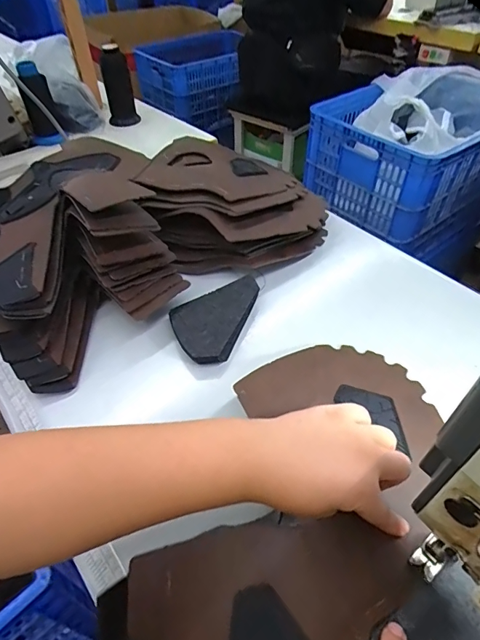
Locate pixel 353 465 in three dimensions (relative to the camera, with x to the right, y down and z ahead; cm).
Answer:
(7.6, 9.8, 27.8)

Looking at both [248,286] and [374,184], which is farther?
[374,184]

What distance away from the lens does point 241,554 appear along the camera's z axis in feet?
0.94

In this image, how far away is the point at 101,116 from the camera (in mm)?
828

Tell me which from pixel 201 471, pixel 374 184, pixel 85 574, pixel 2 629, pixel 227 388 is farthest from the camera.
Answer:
pixel 374 184

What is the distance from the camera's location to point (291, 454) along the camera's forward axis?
0.28 metres

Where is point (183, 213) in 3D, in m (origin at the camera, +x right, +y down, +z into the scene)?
(-0.070, -0.132, 0.514)

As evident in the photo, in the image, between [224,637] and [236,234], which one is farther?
[236,234]

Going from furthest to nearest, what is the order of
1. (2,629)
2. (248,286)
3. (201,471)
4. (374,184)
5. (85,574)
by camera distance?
(374,184)
(2,629)
(248,286)
(85,574)
(201,471)

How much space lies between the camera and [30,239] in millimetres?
439

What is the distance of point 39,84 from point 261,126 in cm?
132.5

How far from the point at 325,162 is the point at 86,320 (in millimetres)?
1020

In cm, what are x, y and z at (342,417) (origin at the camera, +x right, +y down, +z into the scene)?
(7.8, 7.5, 31.5)

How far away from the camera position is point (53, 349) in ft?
1.41

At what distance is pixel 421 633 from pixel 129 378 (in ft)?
1.06

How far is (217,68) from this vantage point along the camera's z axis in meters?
2.03

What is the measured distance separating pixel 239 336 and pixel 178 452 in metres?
0.23

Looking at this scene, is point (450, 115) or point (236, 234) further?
point (450, 115)

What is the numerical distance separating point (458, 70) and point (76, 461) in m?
1.70

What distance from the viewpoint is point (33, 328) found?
41.6 cm

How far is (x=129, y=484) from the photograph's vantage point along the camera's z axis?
248 mm

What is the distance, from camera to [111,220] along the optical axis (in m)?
0.43

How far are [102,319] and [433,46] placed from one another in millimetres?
1591
